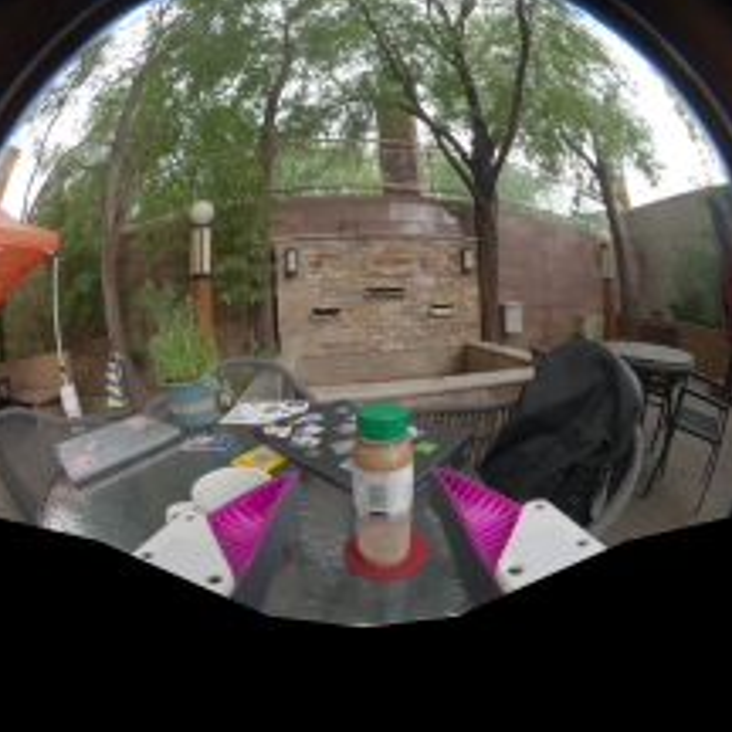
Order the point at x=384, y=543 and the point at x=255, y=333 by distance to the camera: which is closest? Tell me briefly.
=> The point at x=384, y=543 is closer to the camera.
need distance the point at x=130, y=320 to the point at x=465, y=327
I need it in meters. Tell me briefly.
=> Somewhere around 4.25 metres.
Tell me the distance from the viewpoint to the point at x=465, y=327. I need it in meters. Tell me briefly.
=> I'd say 3.73 metres.
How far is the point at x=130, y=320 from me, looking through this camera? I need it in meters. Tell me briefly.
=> I'd say 2.64 metres.
